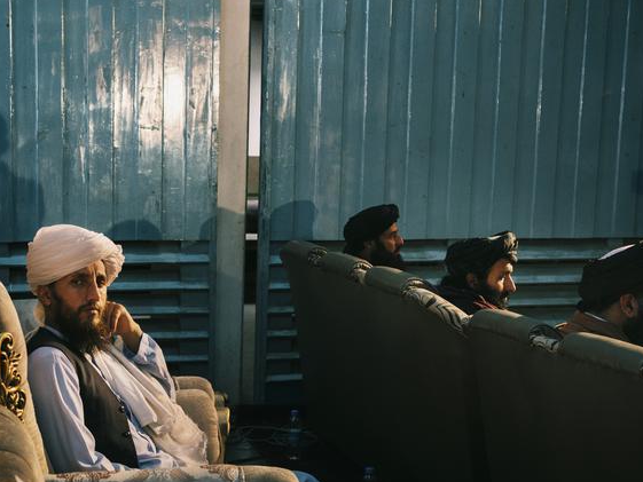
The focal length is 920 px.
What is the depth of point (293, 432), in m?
4.766
